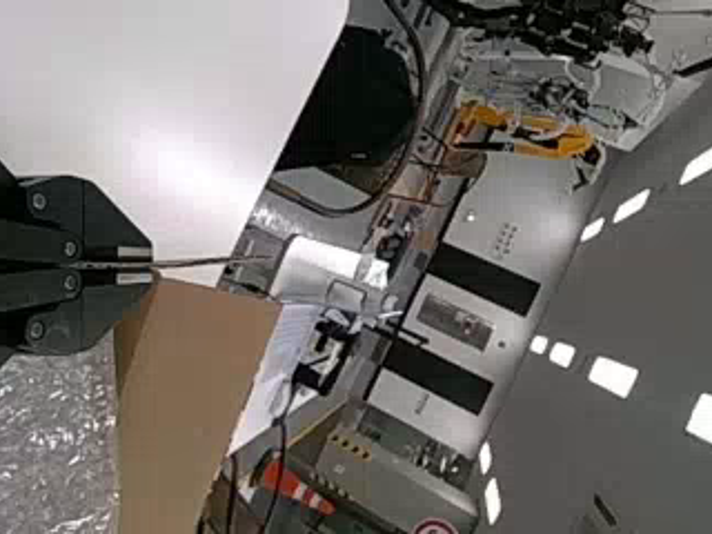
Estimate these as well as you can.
### How far do you reckon point column 633, row 410 is from point column 25, row 103 (m)? Number only.
4.76

### i need the depth for point column 281, row 268
In m, please. Number only.
1.05

### What's the depth of point column 25, row 103 in this frame (m)? Number only.
0.28

### Which of point column 633, row 410 or point column 23, row 105 is the shorter distance from the camera?
point column 23, row 105

### How far is point column 704, row 161 from me, looking through this camera (m)? Number only.
4.99

### Camera-to-point column 463, row 263 range (m)? Number only.
9.69

### Please tell me the depth of point column 595, row 479 as seen from the camera. In m, please. Number only.
4.15

